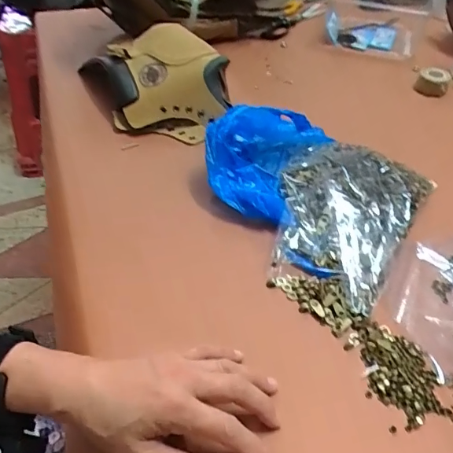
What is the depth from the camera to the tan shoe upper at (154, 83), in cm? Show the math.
Edges: (78, 69), (226, 69)
Real size parallel to the image plane: about 20.2 cm
Size in pixels = 226 - 78 = 148 px
Focal length: about 450 px
Distance from the camera = focal length * real size / size in pixels = 450 * 20.2 / 148 = 61.4 cm
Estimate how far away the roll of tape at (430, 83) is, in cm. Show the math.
Edges: (414, 82), (450, 82)
Real size parallel to the image plane: about 5.7 cm
Size in pixels = 450 - 414 = 36 px
Distance from the camera = focal length * real size / size in pixels = 450 * 5.7 / 36 = 71.2 cm
